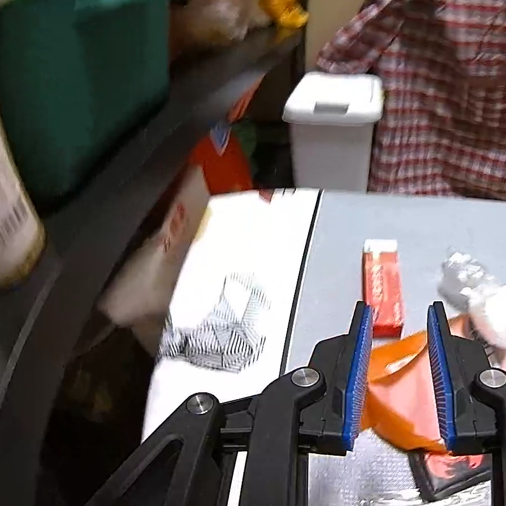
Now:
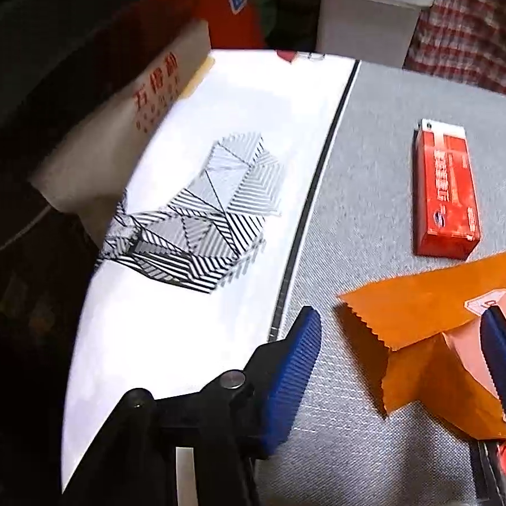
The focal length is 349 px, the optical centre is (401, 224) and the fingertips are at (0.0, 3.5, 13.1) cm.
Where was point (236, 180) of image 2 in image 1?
[244, 302]
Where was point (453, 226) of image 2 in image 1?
[384, 318]
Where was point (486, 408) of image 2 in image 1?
[413, 431]
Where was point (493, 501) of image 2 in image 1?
[425, 491]
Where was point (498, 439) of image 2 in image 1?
[424, 448]
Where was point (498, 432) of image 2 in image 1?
[423, 444]
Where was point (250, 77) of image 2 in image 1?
[241, 220]
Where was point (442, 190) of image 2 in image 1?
[377, 295]
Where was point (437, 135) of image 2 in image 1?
[375, 253]
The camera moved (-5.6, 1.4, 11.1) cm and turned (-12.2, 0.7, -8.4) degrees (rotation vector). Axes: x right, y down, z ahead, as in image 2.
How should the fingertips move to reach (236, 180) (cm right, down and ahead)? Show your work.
In image 1: (244, 302)
Lens distortion: too large to triangulate
Depth by eye ~ 20.6 cm
Right of the camera ~ -10.7 cm
Down from the camera ~ -2.9 cm
From the fingertips = (right, down, depth) - fingertips = (-10.7, -2.9, 20.6) - (0.0, 3.5, 13.1) = (-10.7, -6.4, 7.5) cm
Between the fingers? no
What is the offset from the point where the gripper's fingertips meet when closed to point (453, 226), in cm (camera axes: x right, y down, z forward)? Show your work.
In image 1: (384, 318)
Lens distortion: small
Corrected for the turn = (384, 318) rotated by (12.2, -0.7, 8.4) degrees = (373, 238)
Parallax in x = 373 - 453 = -80 px
Pixels from centre = 373 - 401 = -28 px
Depth = (focal length * move right - pixels from centre * move ahead) / parallax = (349 * (-5.6) - (-28) * 11.1) / (-80) = (-1954.4 - (-310.8)) / (-80) = -1643.6 / (-80) = 20.5 cm
Right of the camera = (x - centre x) * depth / focal length = (453 - 401) * 20.5 / 349 = 3.1 cm
Down from the camera = (y - centre y) * depth / focal length = (226 - 224) * 20.5 / 349 = 0.1 cm
From the fingertips = (right, down, depth) - fingertips = (3.1, 0.1, 20.5) - (0.0, 3.5, 13.1) = (3.1, -3.4, 7.4) cm
Between the fingers? no
